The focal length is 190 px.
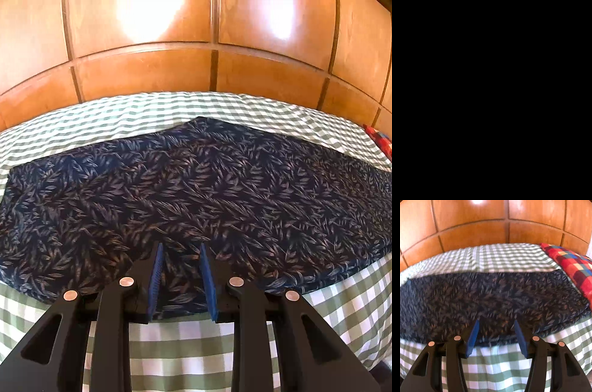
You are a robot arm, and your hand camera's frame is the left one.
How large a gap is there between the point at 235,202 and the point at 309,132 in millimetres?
298

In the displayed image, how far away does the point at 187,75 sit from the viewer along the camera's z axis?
440mm

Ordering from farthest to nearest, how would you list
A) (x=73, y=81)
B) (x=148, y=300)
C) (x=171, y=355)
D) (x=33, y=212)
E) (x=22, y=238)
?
(x=73, y=81) > (x=33, y=212) > (x=22, y=238) > (x=171, y=355) > (x=148, y=300)

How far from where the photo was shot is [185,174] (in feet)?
0.669

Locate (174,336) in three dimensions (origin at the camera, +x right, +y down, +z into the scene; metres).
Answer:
(-0.013, 0.100, 0.104)

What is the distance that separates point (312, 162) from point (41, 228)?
1.129ft

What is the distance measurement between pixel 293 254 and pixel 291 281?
3.6 cm

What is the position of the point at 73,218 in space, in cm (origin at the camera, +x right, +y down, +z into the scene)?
(-11.6, 2.1, 14.7)

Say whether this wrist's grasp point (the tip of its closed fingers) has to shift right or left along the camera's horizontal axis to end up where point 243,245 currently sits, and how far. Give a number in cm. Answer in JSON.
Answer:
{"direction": "right", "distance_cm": 5.2}

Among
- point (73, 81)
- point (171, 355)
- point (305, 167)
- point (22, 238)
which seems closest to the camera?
point (171, 355)

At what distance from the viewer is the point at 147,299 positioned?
6.7cm

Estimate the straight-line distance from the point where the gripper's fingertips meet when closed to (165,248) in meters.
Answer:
0.017

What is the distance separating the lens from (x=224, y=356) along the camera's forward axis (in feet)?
0.306

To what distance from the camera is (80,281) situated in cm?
10.3

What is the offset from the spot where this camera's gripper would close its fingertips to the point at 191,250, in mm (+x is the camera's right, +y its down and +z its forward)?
(8, 4, 13)

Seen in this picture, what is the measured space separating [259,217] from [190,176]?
8.5 cm

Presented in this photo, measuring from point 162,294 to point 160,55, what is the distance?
0.529 m

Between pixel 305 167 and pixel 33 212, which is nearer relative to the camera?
pixel 33 212

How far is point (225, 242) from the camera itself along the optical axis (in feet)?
0.490

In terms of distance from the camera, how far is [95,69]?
0.381 meters

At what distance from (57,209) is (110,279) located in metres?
0.103

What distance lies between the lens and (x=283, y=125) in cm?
33.6

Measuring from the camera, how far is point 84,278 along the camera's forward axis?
0.106 meters

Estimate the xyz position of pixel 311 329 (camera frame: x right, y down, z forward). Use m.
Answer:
(0.047, 0.051, 0.047)

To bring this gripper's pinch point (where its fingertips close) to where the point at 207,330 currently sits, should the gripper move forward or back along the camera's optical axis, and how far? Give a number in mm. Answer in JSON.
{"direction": "back", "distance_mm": 21}

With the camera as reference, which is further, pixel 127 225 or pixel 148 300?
pixel 127 225

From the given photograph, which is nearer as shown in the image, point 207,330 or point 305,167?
point 207,330
